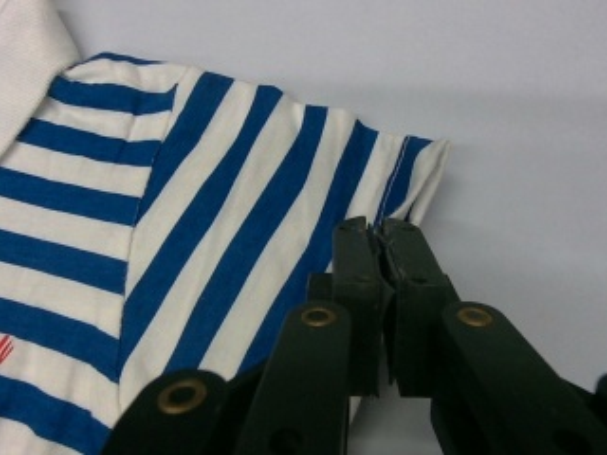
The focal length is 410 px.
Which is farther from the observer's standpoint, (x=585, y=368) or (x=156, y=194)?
(x=156, y=194)

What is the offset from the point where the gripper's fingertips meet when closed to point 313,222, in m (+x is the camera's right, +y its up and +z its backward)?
(-0.015, 0.008, -0.006)

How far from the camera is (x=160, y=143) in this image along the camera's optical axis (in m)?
0.132

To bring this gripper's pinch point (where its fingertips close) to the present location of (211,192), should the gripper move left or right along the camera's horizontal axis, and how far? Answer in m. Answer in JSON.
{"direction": "left", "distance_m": 0.046}

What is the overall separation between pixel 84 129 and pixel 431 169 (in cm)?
10.9

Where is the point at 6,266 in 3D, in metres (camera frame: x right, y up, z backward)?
(-0.087, -0.011, -0.128)

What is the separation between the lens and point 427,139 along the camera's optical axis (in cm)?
11.9

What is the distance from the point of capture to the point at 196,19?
0.488 ft

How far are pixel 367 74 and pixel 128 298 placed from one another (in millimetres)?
99

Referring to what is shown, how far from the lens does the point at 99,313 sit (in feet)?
0.392

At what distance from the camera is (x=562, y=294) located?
0.336ft

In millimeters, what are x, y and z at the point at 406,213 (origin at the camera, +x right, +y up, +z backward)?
(28, 4, -107)

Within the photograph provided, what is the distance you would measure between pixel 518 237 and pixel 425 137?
4.0 cm

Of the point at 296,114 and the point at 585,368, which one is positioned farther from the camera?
the point at 296,114

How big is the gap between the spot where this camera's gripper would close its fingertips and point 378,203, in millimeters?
13

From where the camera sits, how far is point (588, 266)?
0.104 metres

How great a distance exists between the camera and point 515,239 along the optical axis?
0.357ft

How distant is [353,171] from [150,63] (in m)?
0.078

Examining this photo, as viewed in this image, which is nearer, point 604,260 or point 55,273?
point 604,260

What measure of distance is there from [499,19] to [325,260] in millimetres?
99

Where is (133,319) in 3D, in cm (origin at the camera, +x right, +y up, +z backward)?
(-4.6, -2.5, -11.8)

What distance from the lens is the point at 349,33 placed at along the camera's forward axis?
0.137 meters

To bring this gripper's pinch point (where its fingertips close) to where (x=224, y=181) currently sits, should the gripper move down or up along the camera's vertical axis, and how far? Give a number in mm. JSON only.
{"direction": "up", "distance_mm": 20}

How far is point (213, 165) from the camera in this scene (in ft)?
0.419

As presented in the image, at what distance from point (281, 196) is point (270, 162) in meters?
0.012
